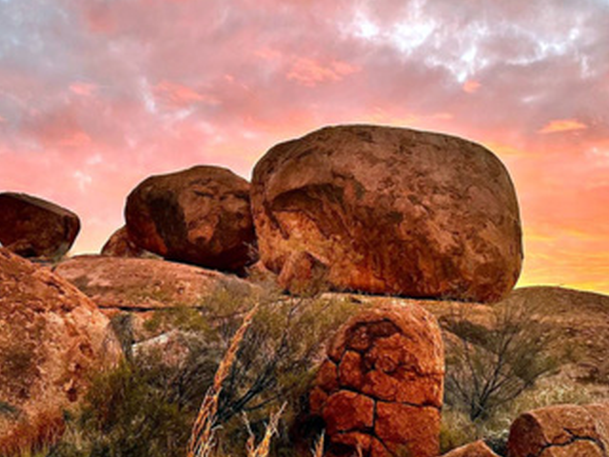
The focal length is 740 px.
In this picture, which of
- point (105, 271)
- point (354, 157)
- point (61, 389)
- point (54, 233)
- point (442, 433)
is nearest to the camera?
point (61, 389)

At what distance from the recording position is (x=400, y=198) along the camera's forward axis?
20.6 m

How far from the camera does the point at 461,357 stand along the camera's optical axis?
14.4 meters

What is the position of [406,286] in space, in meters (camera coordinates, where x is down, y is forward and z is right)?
(1.57, 20.44, 2.71)

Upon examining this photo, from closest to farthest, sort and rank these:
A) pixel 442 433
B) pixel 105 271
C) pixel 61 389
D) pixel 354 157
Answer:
pixel 61 389, pixel 442 433, pixel 105 271, pixel 354 157

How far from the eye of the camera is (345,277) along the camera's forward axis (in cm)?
2076

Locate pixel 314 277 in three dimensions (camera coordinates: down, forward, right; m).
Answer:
(1.21, 18.65, 0.24)

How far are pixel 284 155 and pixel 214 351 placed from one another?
14.2 metres

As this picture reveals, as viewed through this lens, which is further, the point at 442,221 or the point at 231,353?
the point at 442,221

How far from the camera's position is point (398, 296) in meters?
20.4

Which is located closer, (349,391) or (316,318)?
(349,391)

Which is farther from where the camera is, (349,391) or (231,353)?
(349,391)

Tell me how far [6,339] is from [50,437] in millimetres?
1145

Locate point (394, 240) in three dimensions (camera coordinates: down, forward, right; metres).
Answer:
(0.34, 20.36, 2.40)

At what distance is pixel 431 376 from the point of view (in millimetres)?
8675

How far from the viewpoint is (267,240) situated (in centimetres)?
2236

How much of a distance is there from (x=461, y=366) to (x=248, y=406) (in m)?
6.11

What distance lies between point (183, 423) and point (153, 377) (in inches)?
37.0

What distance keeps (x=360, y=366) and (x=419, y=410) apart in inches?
31.2

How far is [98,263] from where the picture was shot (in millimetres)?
18782

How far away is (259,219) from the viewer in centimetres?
2275

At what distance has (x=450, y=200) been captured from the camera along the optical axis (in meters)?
20.9

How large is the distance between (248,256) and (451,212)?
6.99 meters
